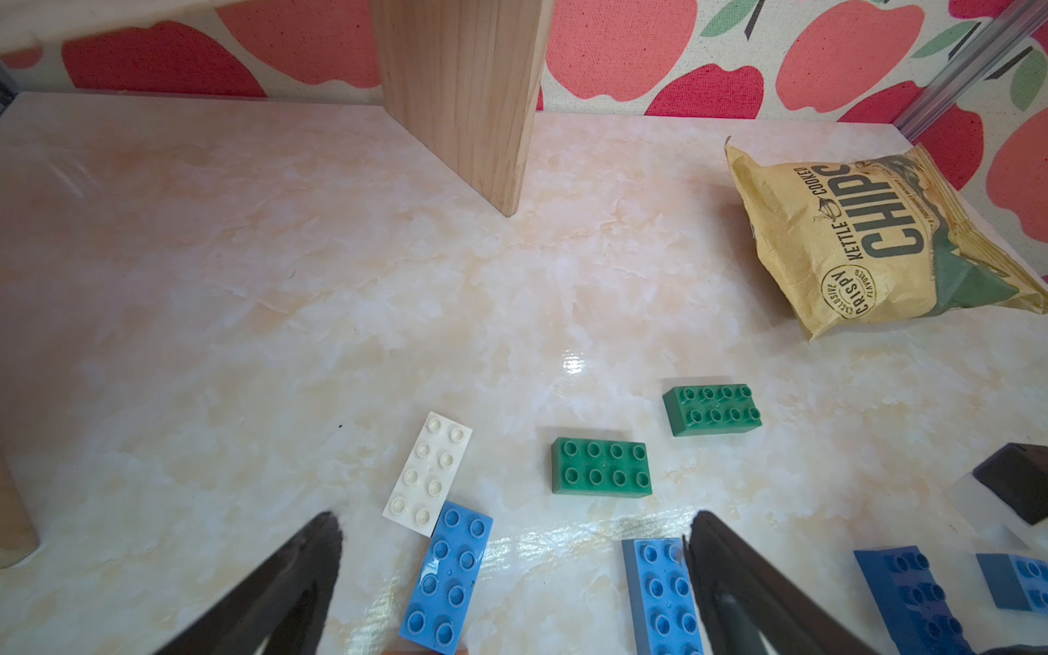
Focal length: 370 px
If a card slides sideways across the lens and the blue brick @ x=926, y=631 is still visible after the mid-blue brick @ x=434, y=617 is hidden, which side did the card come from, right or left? left
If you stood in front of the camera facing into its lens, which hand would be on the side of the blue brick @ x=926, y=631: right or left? left
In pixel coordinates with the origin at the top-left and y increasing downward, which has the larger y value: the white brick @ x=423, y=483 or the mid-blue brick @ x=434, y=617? the mid-blue brick
